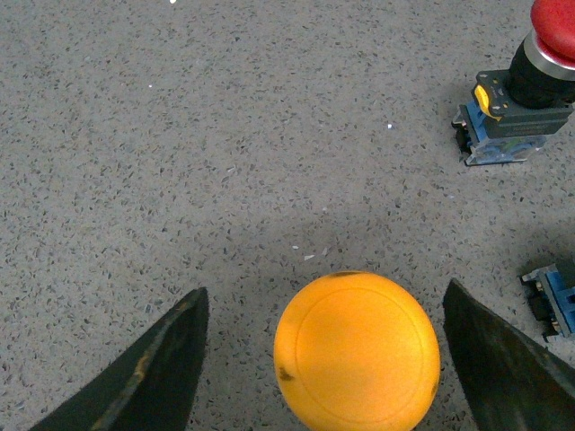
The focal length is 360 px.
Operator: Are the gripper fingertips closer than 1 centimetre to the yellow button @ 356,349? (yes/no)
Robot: No.
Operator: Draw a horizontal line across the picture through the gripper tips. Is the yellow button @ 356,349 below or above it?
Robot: Below.
